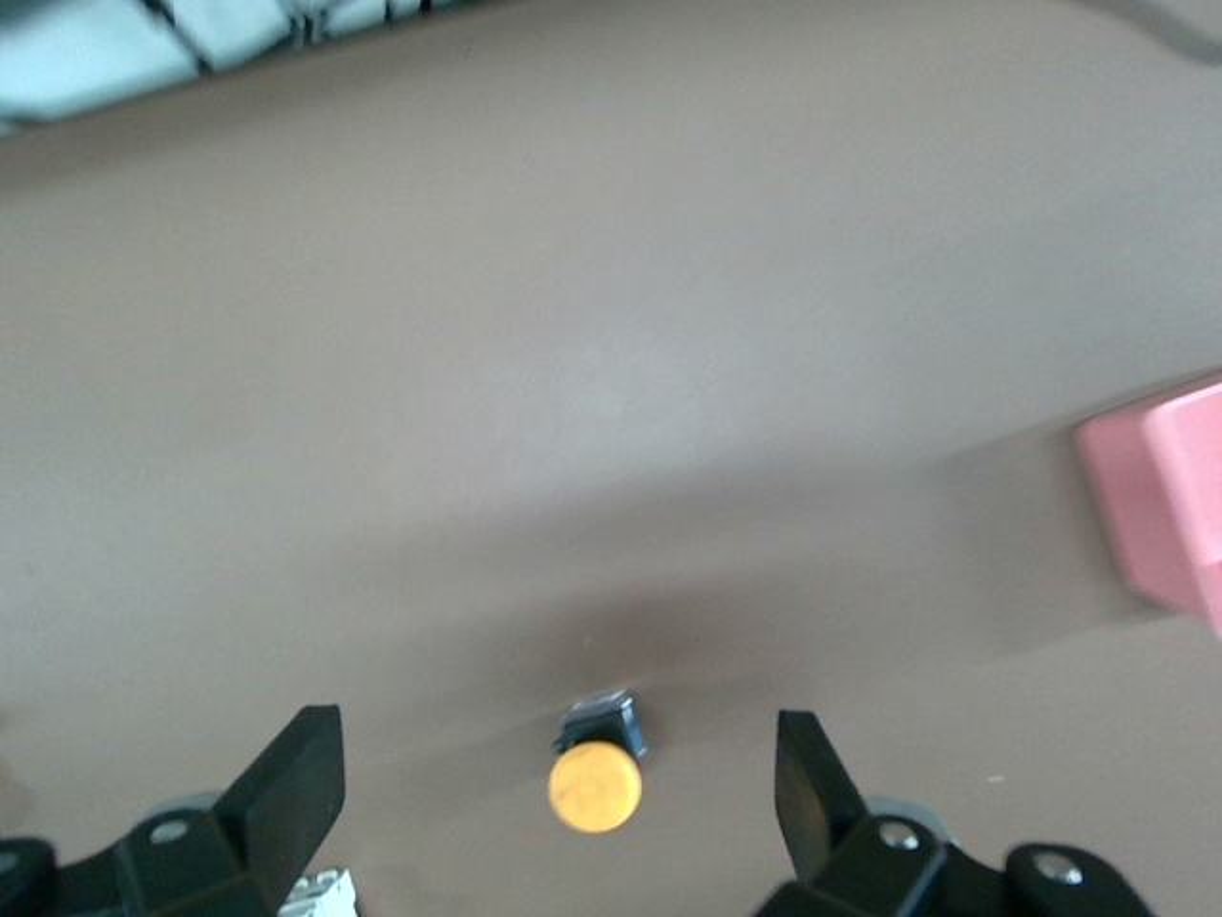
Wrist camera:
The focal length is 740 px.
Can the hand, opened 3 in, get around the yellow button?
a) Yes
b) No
a) Yes
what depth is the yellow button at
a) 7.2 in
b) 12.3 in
b) 12.3 in
